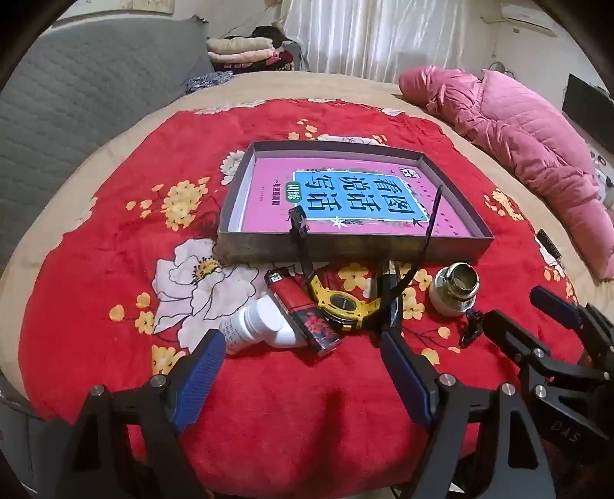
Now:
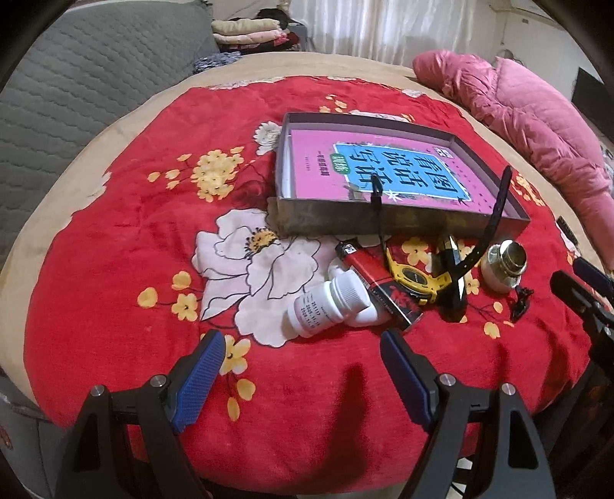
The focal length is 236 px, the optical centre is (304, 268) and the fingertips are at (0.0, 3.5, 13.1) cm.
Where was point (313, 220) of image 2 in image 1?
[252, 250]
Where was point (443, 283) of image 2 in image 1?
[372, 309]
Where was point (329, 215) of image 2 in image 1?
[266, 245]
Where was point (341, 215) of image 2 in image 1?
[279, 245]
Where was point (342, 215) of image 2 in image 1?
[280, 245]
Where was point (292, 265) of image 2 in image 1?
[230, 291]
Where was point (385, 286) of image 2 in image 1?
[303, 313]
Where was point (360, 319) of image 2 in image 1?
[279, 341]
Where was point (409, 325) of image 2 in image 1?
[321, 350]
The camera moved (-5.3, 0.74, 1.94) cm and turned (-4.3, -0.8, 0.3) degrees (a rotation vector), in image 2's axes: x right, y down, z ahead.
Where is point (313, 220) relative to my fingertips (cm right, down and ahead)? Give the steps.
Match in image 1: (252, 250)
Lens distortion: small
With the camera's turn undone = (252, 250) rotated by (4.3, 0.8, -0.3) degrees = (255, 232)
Shift in x = 255 - 313 = -58 px
Pixels from centre = 255 - 304 = -49 px
Depth = (focal length × move right - pixels from centre × move ahead) / shift = (236 × (-5.3) - (-49) × 1.94) / (-58) = (-1250.8 - (-95.06)) / (-58) = -1155.74 / (-58) = 19.9 cm
Right of the camera = (x - centre x) × depth / focal length = (313 - 304) × 19.9 / 236 = 0.8 cm
Down from the camera = (y - centre y) × depth / focal length = (220 - 268) × 19.9 / 236 = -4.0 cm
Offset = (right, down, depth) - fingertips = (0.8, -4.0, 19.9) - (0.0, 3.5, 13.1) = (0.8, -7.5, 6.8) cm
Between the fingers? no
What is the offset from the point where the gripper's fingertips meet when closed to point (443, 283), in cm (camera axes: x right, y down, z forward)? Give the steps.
Match in image 1: (372, 309)
Lens distortion: too large to triangulate
Depth by eye ≈ 16.3 cm
Right of the camera ≈ 11.0 cm
Down from the camera ≈ 1.2 cm
Offset = (right, down, depth) - fingertips = (11.0, 1.2, 16.3) - (0.0, 3.5, 13.1) = (11.0, -2.3, 3.2) cm
Between the fingers? no
